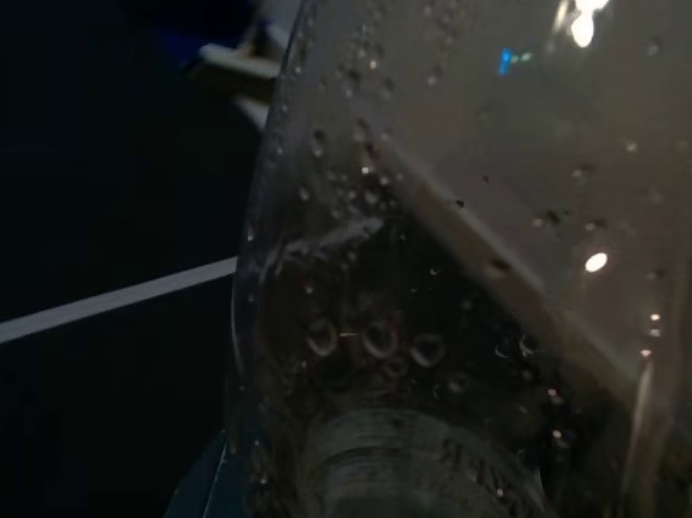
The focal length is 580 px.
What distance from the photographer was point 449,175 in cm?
14.2

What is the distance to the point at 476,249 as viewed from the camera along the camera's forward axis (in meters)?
0.128

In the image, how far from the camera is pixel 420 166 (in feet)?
0.465

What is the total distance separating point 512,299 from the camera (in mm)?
128

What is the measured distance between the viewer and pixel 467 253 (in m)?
0.127
